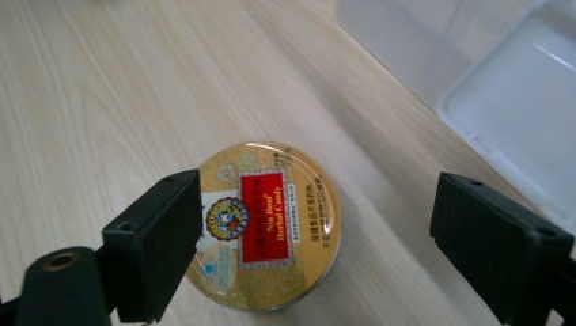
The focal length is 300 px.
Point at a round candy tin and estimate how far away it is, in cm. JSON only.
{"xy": [266, 246], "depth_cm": 11.5}
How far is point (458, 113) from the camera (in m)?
0.104
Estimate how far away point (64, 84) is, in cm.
18.8
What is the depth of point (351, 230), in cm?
14.0
